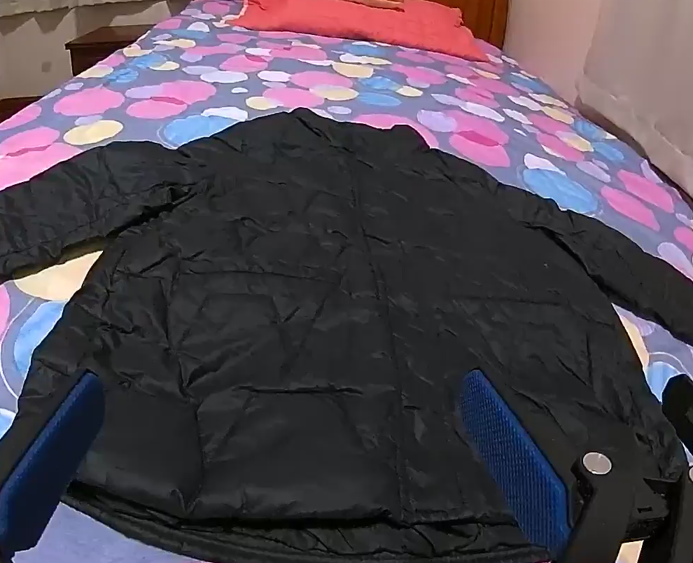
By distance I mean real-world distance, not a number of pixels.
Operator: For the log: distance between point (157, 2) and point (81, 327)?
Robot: approximately 2000 millimetres
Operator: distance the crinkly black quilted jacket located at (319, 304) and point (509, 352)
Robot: approximately 163 millimetres
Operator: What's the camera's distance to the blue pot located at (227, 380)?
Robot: I can't answer that: there isn't a blue pot in the photo.
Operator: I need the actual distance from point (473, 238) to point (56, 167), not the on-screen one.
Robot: approximately 491 millimetres
